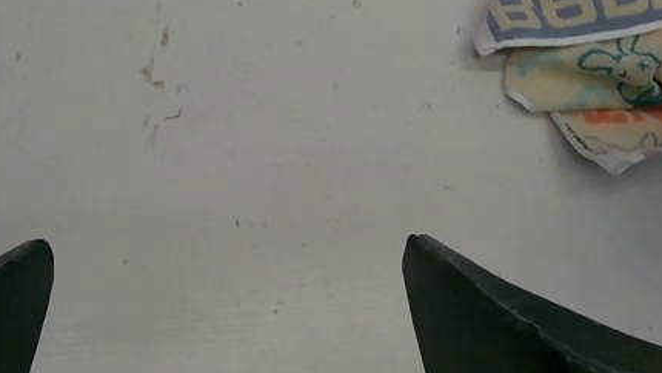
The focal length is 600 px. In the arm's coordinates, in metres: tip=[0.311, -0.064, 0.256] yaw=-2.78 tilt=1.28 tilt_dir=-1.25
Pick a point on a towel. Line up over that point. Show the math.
Towel: at (619, 22)
Spot straight below the gripper: (190, 353)
Gap right in the picture: about 0.318 m
Gap up in the picture: about 0.238 m
Picture right, in the arm's axes = (cos(yaw), sin(yaw)) = (cos(-2.78), sin(-2.78)) = (-0.935, -0.354)
Picture up, in the arm's axes = (-sin(yaw), cos(yaw)) = (0.354, -0.935)
Move = gap right * picture right + gap up * picture up = 0.318 * (-0.935, -0.354) + 0.238 * (0.354, -0.935) = (-0.213, -0.335) m
New position = tip + move = (0.311, -0.064) + (-0.213, -0.335) = (0.098, -0.399) m
Length of the move = sqrt((-0.213)^2 + (-0.335)^2) = 0.397 m
Lined up before the move (within 0.02 m)? 0.397 >= 0.02, so no
